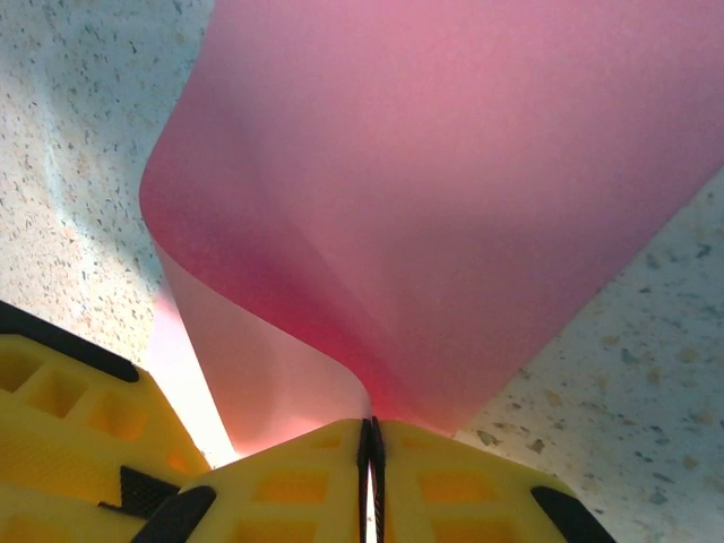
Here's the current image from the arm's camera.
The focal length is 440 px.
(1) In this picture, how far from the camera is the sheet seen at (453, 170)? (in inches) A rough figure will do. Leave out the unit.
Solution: 3
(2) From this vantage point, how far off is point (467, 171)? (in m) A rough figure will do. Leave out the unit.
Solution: 0.07
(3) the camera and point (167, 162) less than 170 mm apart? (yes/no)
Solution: Yes
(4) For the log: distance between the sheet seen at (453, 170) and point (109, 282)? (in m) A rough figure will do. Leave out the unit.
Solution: 0.15
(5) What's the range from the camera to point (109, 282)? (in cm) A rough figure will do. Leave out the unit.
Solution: 17
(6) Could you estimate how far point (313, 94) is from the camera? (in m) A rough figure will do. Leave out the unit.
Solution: 0.09
